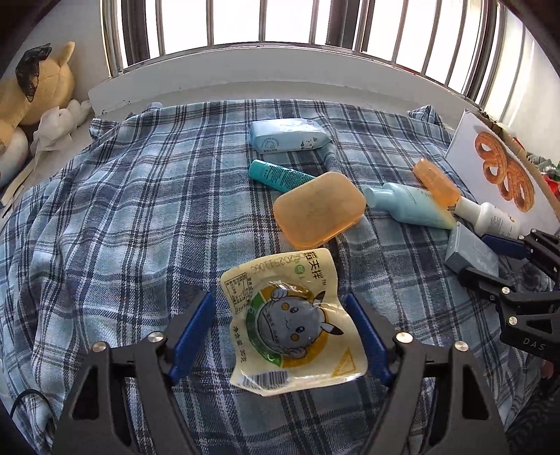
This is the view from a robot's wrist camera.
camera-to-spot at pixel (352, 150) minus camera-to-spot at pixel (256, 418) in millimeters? 143 millimeters.
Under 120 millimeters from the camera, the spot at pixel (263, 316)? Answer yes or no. Yes.
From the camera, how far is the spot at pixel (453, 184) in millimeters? 176 millimeters.
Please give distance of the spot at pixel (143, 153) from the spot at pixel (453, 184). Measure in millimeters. 355 millimeters.
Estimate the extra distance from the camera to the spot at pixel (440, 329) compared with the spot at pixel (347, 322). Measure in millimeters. 21 millimeters.
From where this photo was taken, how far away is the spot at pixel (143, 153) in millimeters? 202 millimeters.
